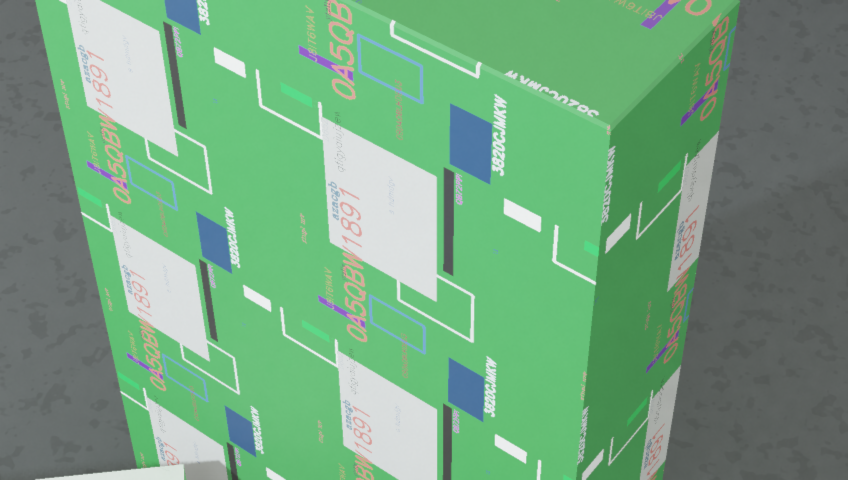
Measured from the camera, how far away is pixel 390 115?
398 millimetres

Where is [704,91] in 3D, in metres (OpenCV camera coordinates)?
(0.064, -0.034, 0.391)

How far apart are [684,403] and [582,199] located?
12.77 inches

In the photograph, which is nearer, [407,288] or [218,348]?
[407,288]

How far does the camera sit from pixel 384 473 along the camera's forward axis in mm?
508

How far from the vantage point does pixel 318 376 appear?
1.632 ft

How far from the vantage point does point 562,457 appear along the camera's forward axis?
441mm

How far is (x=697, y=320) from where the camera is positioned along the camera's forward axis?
27.99 inches

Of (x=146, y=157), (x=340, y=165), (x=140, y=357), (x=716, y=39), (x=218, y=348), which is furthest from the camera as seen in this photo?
(x=140, y=357)

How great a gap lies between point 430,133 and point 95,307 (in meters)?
0.358

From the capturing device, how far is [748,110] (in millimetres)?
800

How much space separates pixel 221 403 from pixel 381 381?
91mm

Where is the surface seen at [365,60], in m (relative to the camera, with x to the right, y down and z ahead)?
(-0.013, -0.041, 0.392)

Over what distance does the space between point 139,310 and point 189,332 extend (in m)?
0.023

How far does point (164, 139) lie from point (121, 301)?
96mm

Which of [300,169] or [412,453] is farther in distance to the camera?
[412,453]

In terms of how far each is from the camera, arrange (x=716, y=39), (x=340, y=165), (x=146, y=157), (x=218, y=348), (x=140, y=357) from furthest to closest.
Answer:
(x=140, y=357) > (x=218, y=348) > (x=146, y=157) > (x=340, y=165) > (x=716, y=39)

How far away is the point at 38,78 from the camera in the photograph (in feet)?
2.686

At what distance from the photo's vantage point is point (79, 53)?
471 millimetres

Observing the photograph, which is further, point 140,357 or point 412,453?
point 140,357

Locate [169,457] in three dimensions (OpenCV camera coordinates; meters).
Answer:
(-0.090, 0.077, 0.602)

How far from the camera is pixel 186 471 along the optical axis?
600mm

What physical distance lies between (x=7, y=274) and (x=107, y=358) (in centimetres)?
6.8
